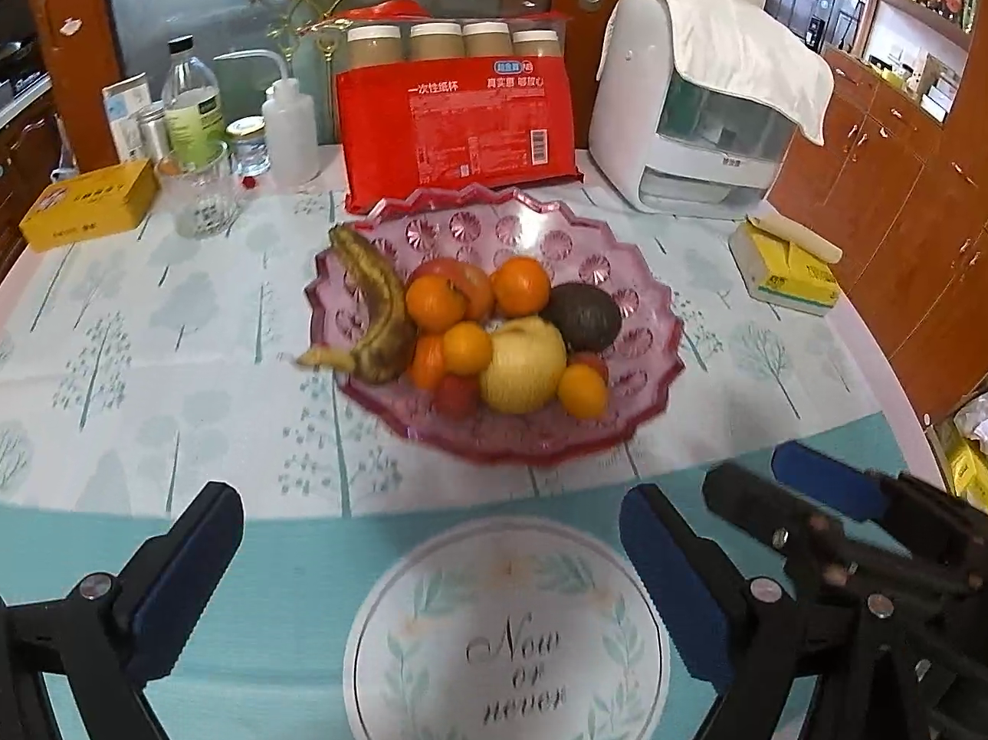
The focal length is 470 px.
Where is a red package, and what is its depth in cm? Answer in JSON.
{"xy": [438, 122], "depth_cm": 44.0}
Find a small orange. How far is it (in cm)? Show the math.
Location: (520, 282)
Endpoints: (496, 301), (546, 272)
Size in pixels = √((546 - 496)² + (301 - 272)²) = 58 px
Actual size ≈ 4.3 cm
Depth = focal length × actual size / size in pixels = 470 × 4.3 / 58 = 34.8 cm
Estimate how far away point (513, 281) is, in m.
0.339
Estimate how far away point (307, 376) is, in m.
0.360
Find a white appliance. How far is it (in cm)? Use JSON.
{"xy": [681, 146], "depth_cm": 43.6}
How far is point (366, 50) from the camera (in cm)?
39.2
